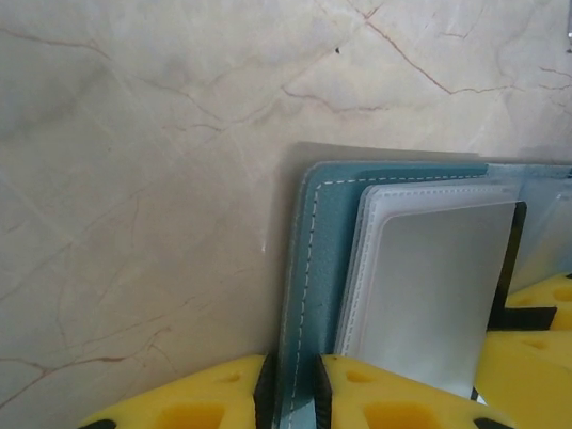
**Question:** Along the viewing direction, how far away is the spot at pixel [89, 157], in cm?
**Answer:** roughly 6.1cm

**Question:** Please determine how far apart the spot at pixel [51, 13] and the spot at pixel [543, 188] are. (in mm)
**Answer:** roughly 132mm

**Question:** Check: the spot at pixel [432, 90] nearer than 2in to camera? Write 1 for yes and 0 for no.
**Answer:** 0

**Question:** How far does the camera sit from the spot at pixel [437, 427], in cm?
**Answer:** roughly 6.2cm

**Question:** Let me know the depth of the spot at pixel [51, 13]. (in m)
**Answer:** roughly 0.053m

